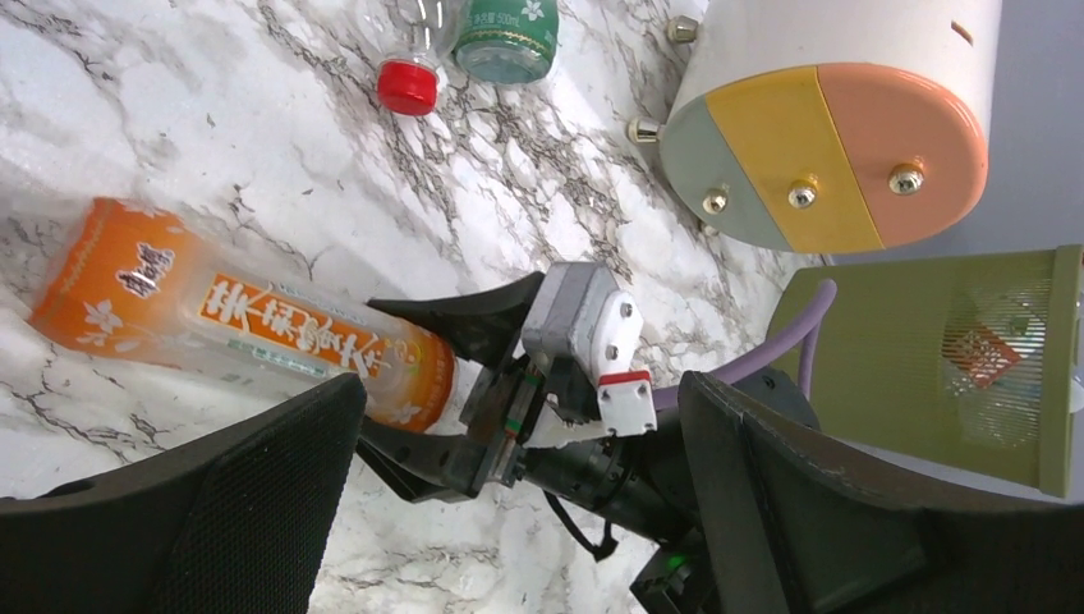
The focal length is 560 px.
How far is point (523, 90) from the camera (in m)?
0.414
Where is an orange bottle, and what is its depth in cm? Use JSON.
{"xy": [148, 299], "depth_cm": 20.4}
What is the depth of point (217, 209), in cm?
27.4
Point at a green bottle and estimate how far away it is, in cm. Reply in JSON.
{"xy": [506, 47], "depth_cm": 33.3}
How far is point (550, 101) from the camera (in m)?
0.433
